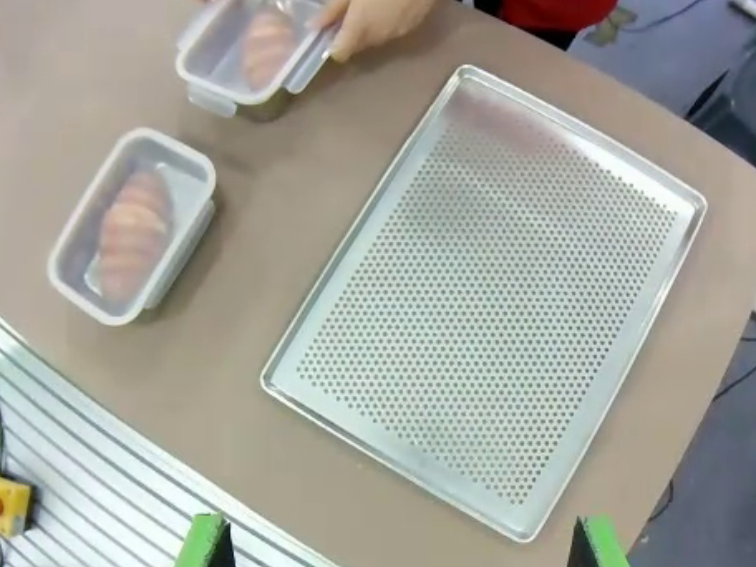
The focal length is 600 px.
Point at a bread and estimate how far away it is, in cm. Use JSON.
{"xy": [135, 226], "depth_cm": 56.7}
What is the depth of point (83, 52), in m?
0.64
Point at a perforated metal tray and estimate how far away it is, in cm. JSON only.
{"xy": [463, 342], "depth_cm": 57.8}
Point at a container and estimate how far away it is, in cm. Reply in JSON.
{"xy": [143, 151], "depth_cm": 57.8}
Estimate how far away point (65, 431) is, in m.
0.73
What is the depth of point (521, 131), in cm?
59.9
